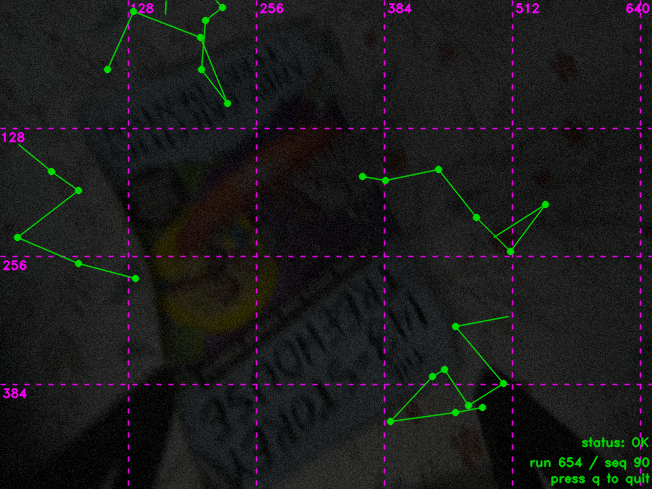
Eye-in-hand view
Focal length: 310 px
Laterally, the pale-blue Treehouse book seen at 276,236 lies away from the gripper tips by 2.6 cm to the left.
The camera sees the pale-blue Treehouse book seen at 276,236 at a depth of 16.0 cm.
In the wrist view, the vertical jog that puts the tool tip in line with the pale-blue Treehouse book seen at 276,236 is 0.4 cm up.
